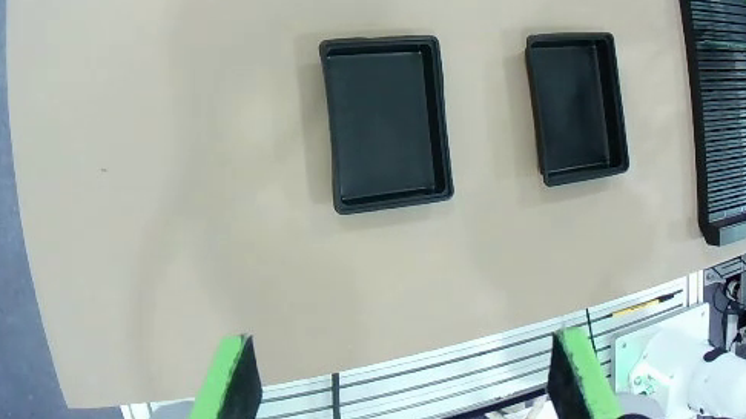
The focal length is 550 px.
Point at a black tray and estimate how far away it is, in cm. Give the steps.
Pixel: (384, 97)
Endpoints: (379, 39), (394, 207)
Size in pixels = √((394 − 379)² + (207 − 39)²) = 169 px
Actual size ≈ 18.9 cm
Depth = focal length × actual size ÷ size in pixels = 550 × 18.9 ÷ 169 = 61.5 cm
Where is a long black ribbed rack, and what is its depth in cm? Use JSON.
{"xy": [736, 209], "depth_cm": 78.7}
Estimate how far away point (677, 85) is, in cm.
76.6
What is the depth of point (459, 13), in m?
0.658
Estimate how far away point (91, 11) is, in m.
0.529
